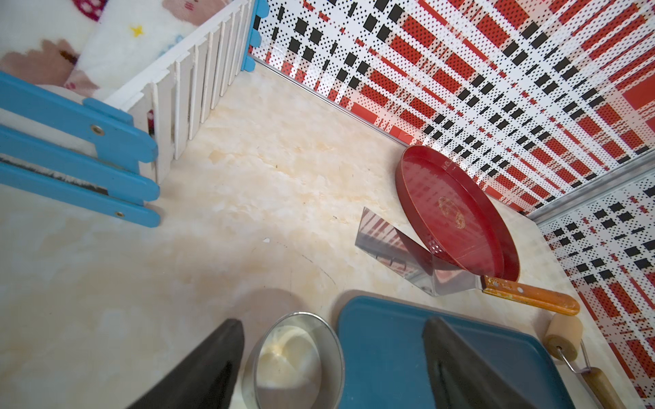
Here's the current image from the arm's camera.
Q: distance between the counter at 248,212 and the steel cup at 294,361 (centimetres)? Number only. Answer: 13.7
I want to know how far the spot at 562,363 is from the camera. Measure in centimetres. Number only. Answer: 37.8
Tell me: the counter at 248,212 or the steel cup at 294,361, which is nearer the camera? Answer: steel cup
